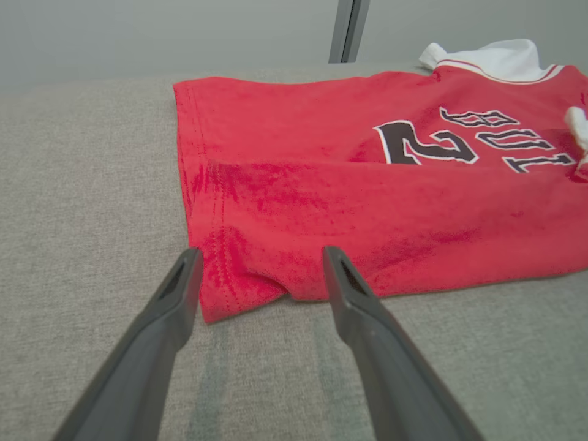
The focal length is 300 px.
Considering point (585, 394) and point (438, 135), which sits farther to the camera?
point (438, 135)

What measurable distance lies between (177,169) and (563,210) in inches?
9.79

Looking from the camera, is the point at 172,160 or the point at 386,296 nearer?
the point at 386,296

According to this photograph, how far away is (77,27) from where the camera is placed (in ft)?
1.480

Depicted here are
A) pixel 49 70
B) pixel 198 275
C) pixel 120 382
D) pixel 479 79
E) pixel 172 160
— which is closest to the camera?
pixel 120 382

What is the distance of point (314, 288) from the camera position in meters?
0.145

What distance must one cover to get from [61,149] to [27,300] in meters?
0.131

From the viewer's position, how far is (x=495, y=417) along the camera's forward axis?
5.26 inches

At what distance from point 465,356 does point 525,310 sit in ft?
0.151

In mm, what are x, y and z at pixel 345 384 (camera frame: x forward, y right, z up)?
(133, 22, -71)

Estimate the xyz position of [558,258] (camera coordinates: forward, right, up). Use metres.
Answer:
(0.176, 0.148, -0.021)

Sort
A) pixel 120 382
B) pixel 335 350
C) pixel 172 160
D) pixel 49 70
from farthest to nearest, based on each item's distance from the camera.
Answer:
pixel 49 70, pixel 172 160, pixel 335 350, pixel 120 382

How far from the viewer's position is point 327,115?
9.93 inches

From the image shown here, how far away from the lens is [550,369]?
148mm

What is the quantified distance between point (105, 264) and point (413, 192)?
173 millimetres

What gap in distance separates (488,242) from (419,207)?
45mm

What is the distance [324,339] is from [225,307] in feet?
0.157

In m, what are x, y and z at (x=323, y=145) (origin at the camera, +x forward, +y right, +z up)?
(0.225, 0.021, 0.056)

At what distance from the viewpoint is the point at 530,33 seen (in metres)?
0.687

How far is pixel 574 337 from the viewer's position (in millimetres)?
158

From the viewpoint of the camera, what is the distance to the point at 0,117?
0.247 metres

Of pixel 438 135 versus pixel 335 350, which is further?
pixel 438 135

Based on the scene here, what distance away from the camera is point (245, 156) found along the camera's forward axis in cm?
21.1
